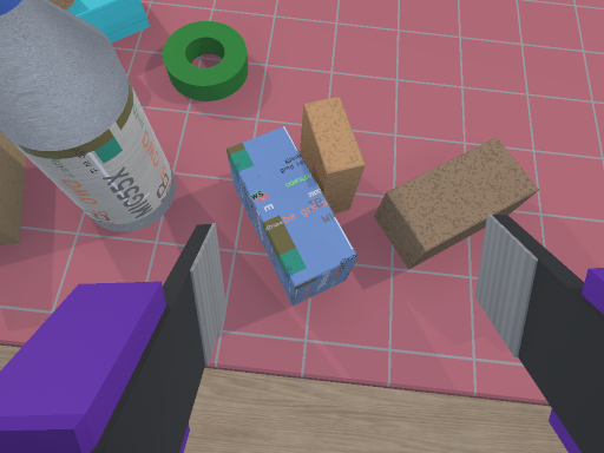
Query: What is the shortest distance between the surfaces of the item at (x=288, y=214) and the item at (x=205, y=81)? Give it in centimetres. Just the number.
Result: 8.0
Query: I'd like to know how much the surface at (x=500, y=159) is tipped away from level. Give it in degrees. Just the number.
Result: 0
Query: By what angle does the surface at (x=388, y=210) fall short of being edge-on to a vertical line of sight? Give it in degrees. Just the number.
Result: 0
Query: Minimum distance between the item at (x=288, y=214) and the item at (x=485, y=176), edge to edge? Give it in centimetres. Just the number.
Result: 4.3
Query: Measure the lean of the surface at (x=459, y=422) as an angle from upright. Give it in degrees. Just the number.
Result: 90
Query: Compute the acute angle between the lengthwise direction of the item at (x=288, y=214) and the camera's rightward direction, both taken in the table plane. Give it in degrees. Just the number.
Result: 64
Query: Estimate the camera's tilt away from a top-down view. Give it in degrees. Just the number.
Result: 22
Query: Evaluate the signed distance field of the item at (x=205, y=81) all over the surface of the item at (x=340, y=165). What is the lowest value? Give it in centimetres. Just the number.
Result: 8.2
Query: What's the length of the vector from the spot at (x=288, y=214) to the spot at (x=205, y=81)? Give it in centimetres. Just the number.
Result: 14.9
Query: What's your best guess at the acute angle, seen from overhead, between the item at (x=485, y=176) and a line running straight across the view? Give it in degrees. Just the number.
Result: 29
